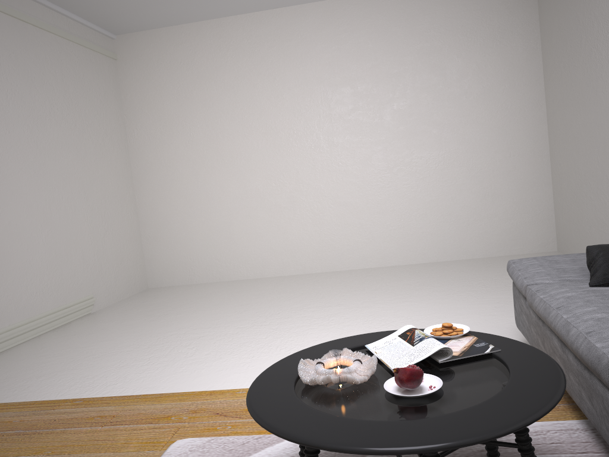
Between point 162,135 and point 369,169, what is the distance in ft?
8.65

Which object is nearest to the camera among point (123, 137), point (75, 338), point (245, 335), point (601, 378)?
point (601, 378)

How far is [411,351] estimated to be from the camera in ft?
5.70

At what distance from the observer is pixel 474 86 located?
6.06 meters

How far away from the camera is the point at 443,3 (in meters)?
6.02

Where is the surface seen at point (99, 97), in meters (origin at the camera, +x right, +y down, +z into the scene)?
(-2.64, -1.53, 6.16)

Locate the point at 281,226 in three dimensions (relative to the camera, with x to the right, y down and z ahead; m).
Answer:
(-0.55, -0.03, 6.53)

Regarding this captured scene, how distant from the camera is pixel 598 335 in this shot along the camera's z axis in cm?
179

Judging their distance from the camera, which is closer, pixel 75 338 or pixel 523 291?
pixel 523 291

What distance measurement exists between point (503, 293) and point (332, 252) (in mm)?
2525

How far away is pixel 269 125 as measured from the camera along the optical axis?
6.43m

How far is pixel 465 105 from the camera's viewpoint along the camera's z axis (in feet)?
20.0

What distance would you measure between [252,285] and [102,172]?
2156 mm

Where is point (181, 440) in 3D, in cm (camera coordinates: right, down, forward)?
(-63, 92, 230)

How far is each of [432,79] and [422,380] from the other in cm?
514

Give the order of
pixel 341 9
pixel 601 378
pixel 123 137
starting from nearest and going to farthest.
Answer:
1. pixel 601 378
2. pixel 341 9
3. pixel 123 137

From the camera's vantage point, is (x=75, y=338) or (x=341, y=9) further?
(x=341, y=9)

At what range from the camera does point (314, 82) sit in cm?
631

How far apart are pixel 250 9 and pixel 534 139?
11.9ft

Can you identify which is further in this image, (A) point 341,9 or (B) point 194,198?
(B) point 194,198

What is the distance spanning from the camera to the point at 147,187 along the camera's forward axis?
265 inches

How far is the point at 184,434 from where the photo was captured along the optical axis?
2378mm

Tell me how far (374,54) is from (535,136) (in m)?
2.08
